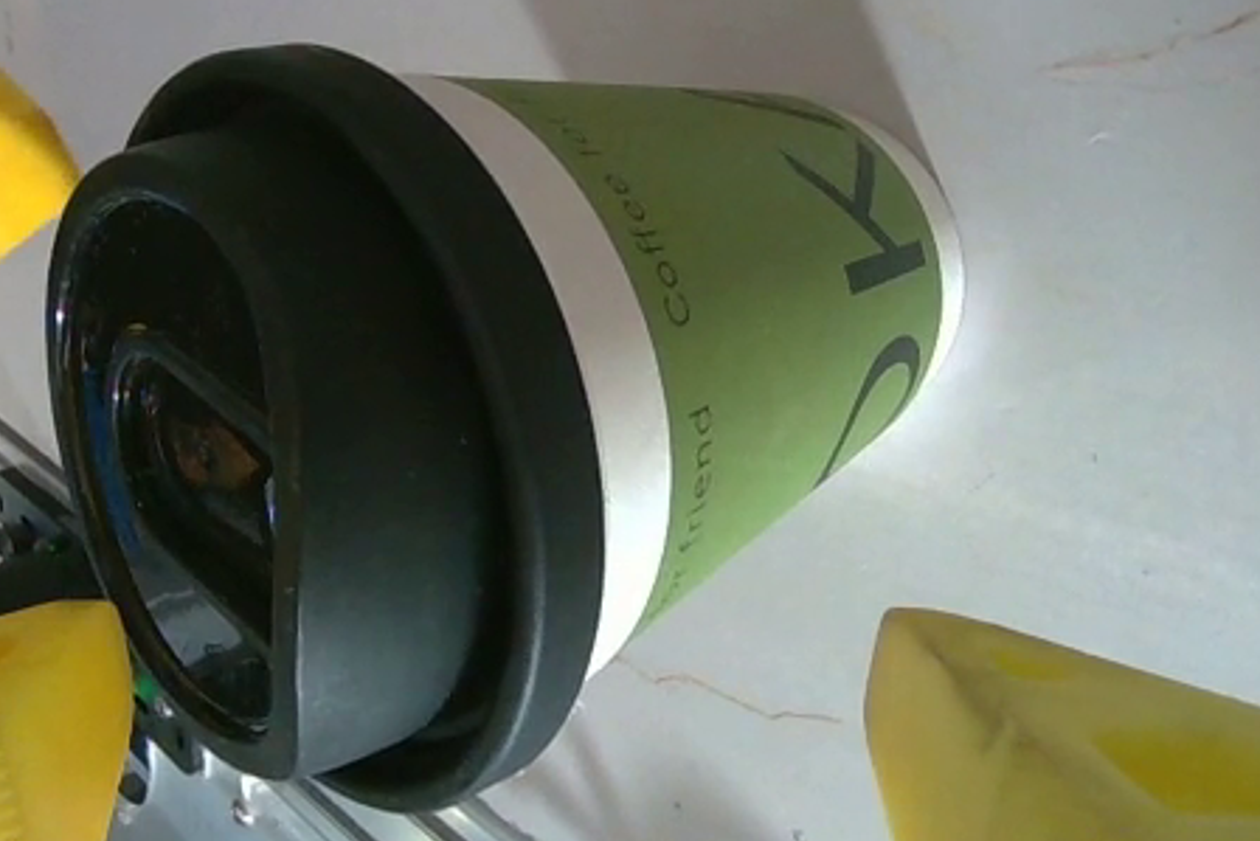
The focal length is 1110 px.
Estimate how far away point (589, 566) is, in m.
0.104
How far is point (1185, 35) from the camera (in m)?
0.154
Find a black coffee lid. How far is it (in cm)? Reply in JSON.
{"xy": [330, 445], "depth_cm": 9.7}
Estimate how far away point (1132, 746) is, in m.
0.071
